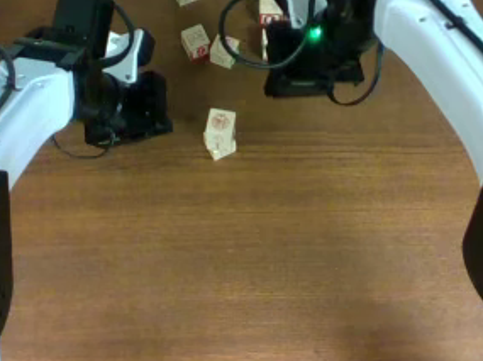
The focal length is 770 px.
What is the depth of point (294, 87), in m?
0.759
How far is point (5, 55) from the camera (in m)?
0.669
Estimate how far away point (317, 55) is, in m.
0.740
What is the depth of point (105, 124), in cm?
81.3
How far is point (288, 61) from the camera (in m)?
0.748
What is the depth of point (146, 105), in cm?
83.4
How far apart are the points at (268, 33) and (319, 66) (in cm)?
6.1
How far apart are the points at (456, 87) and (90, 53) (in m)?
0.337
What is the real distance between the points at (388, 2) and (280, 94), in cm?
24.1
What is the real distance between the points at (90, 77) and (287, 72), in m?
0.186
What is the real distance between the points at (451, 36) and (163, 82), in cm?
37.5
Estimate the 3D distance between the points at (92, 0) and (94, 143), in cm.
17.7
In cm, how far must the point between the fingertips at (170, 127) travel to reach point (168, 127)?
1.3
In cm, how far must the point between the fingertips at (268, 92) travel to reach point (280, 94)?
4.1
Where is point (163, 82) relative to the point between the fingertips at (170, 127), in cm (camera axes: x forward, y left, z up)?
-8.2, 0.2, 5.1
